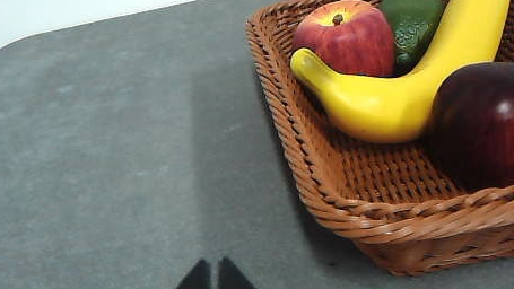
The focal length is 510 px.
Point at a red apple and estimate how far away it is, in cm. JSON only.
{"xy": [348, 32], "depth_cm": 33.2}
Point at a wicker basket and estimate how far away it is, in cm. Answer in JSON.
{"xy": [411, 229], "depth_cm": 20.5}
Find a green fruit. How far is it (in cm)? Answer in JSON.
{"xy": [411, 9], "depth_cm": 37.4}
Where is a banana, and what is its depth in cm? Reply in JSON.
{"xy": [376, 110], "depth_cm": 29.5}
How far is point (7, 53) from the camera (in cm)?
68.8
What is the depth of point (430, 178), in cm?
29.7
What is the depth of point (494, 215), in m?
0.203
